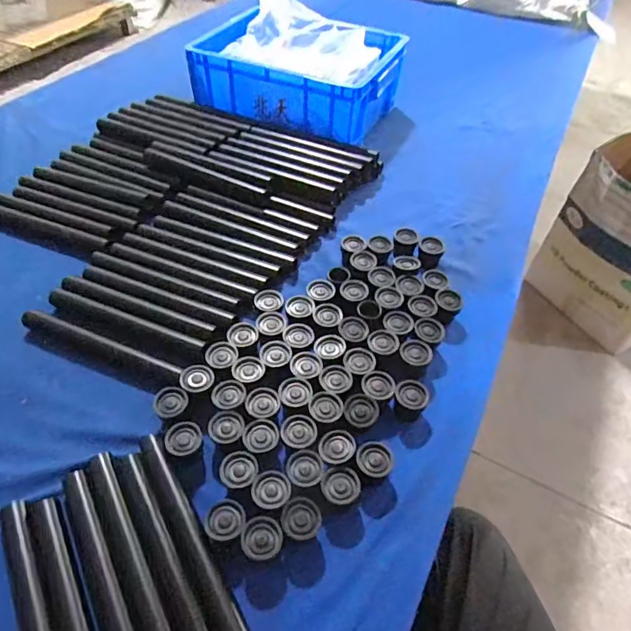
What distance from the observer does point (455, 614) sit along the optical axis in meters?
0.480

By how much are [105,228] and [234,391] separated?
0.338 meters

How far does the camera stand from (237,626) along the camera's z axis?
1.201 feet

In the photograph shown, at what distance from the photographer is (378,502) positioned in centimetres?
45.0

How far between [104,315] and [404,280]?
1.218 feet

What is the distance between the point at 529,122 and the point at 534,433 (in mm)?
745

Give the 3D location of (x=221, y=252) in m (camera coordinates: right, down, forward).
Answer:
(-0.128, -0.086, 0.651)

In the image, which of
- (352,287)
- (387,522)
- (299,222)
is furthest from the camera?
(299,222)

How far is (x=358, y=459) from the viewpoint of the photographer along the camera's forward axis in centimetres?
44.6

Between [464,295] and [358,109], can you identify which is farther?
[358,109]

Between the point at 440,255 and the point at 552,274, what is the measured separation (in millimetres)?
992

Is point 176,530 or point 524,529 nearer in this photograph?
point 176,530

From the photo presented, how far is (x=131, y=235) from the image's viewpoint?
659mm

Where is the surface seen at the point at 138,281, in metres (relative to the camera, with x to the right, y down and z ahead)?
(-0.228, -0.044, 0.609)

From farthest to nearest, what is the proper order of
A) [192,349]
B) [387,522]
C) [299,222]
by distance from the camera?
[299,222] → [192,349] → [387,522]

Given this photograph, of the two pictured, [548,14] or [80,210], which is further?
[548,14]

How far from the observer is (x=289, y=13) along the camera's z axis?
92.4cm

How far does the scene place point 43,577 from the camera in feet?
1.258

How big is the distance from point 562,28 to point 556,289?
69.3 cm

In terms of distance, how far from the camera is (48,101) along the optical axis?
0.913 m

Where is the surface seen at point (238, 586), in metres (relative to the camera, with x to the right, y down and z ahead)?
(-0.065, 0.228, 0.392)

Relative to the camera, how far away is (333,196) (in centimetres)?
70.8

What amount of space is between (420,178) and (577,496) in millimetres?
864
